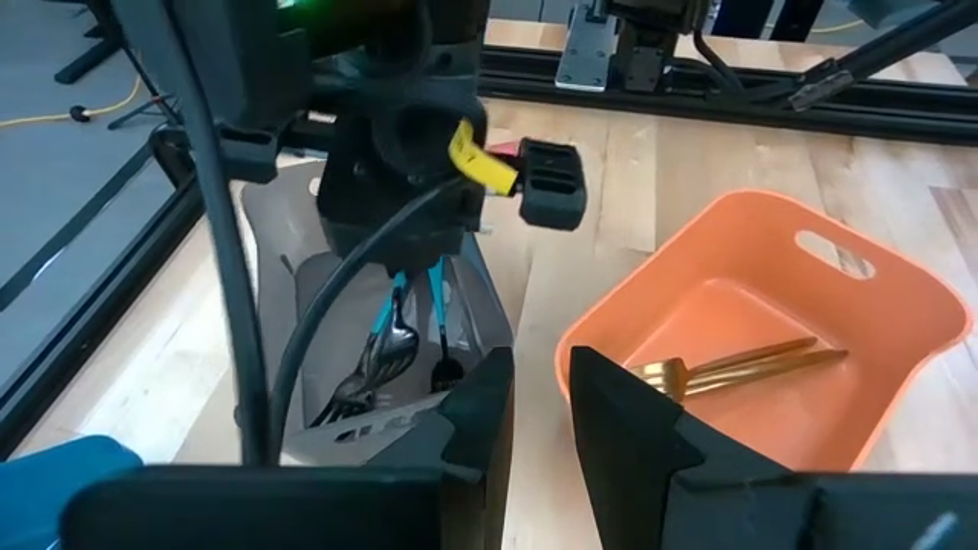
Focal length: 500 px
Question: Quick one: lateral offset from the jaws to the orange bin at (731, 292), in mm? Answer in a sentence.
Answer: Relative to the jaws, the side-to-side position of the orange bin at (731, 292) is 160 mm right.

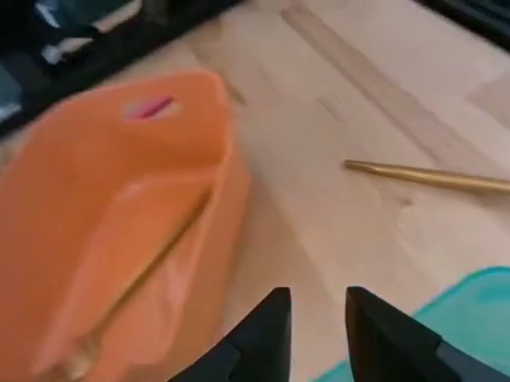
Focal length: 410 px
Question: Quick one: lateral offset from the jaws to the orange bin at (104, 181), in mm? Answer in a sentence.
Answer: Relative to the jaws, the side-to-side position of the orange bin at (104, 181) is 141 mm left.

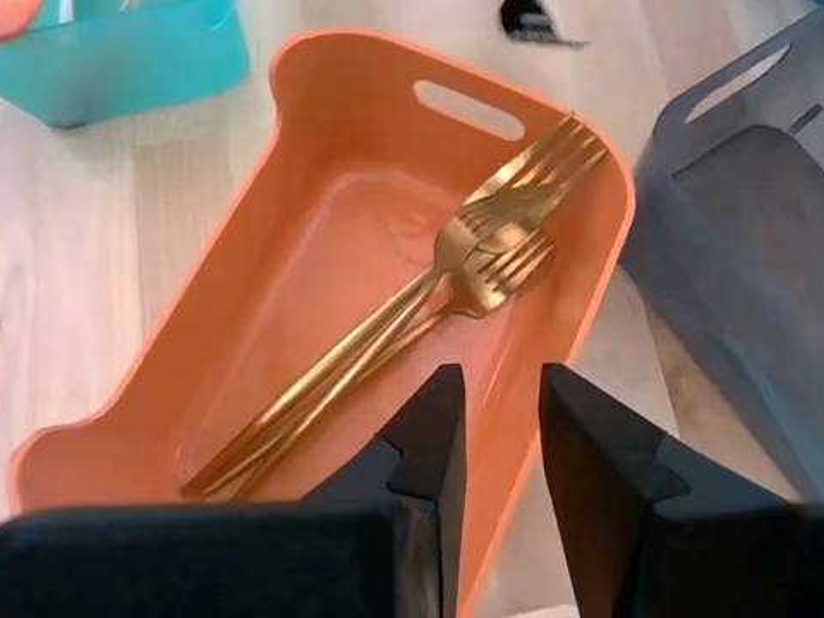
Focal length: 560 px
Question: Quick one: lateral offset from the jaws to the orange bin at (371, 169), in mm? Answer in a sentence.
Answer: Relative to the jaws, the side-to-side position of the orange bin at (371, 169) is 47 mm left.

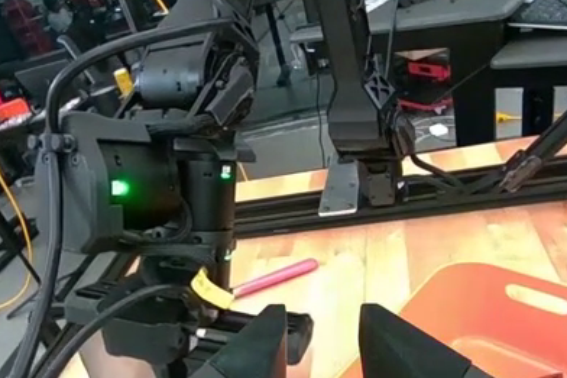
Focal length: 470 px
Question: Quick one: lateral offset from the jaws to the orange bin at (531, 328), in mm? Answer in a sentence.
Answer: Relative to the jaws, the side-to-side position of the orange bin at (531, 328) is 188 mm right.

